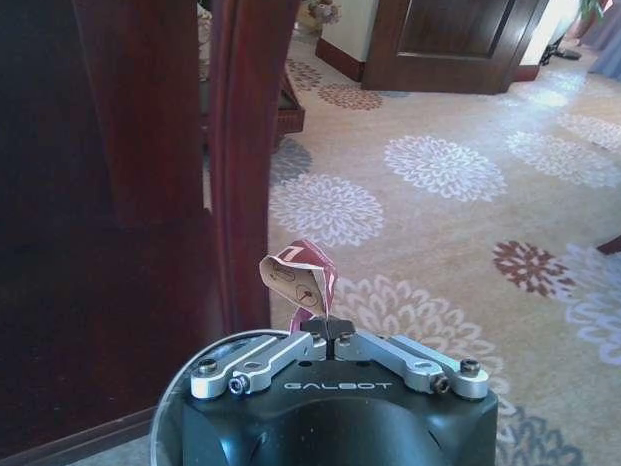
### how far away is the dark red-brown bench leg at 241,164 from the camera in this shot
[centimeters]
About 43.8 centimeters

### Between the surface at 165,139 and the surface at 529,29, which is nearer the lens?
The surface at 165,139

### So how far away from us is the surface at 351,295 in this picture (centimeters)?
About 87.7 centimeters

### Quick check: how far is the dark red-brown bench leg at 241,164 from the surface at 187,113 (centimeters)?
About 36.2 centimeters

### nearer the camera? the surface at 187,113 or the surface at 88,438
The surface at 88,438

